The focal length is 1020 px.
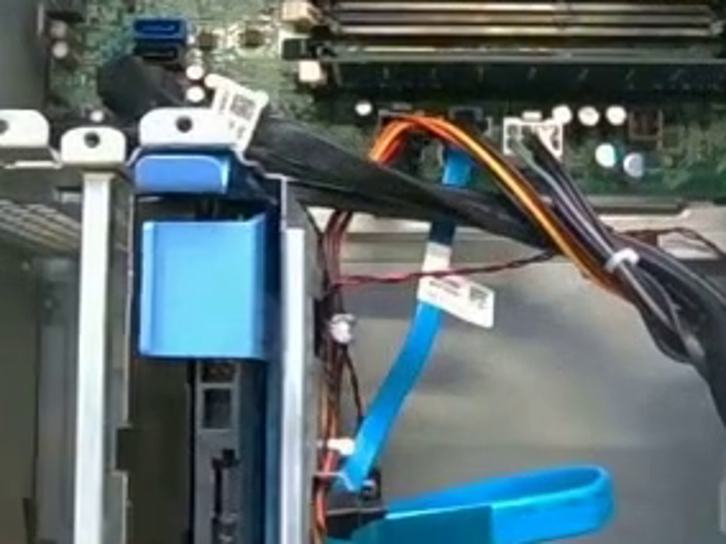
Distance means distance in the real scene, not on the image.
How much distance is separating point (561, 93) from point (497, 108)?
2.1 cm

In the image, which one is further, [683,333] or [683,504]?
[683,504]

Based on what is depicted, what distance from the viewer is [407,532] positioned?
23.1 centimetres

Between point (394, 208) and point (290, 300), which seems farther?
point (394, 208)

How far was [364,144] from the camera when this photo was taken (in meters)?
0.34

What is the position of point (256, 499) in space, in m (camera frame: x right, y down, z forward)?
(-0.021, 0.046, 0.204)

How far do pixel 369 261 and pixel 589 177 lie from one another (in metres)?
0.08

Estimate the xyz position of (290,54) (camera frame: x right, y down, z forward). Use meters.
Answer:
(-0.023, -0.069, 0.326)

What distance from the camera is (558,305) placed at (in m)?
0.35

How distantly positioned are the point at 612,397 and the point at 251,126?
0.16 m

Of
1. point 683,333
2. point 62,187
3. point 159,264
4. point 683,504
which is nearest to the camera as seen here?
point 159,264

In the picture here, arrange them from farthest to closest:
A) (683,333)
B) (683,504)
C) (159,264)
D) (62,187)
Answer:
(683,504)
(683,333)
(62,187)
(159,264)

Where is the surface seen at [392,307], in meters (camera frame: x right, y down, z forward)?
(0.010, 0.012, 0.348)

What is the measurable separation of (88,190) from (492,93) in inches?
6.48

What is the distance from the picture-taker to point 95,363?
19.7cm

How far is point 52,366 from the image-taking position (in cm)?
34.9

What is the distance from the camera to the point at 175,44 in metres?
0.34

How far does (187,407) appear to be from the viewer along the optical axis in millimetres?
197

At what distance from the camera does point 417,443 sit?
34.6 centimetres

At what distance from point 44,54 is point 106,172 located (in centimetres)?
15.8

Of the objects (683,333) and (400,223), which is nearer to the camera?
(683,333)

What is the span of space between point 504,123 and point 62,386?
6.80 inches

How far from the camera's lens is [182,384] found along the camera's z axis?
19.8 cm
